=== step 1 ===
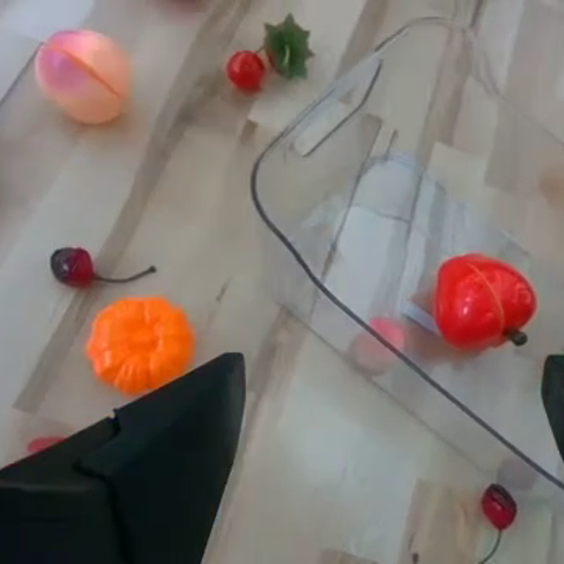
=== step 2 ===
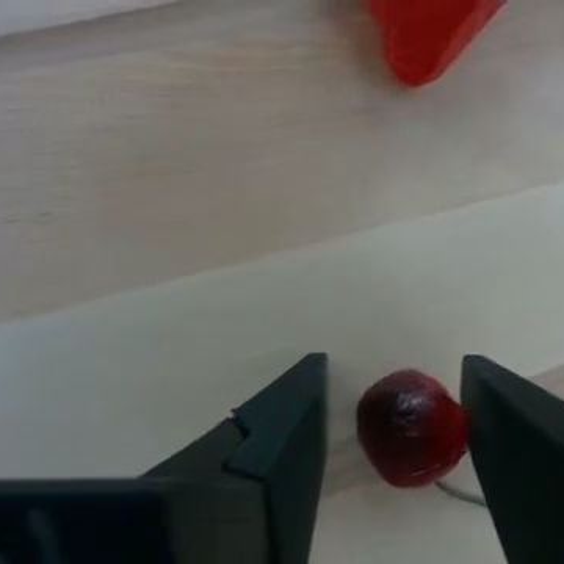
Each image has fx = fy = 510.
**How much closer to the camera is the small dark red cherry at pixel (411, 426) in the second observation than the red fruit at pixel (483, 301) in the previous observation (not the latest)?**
19.0 centimetres.

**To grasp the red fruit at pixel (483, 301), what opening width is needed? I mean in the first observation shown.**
About 6.1 centimetres.

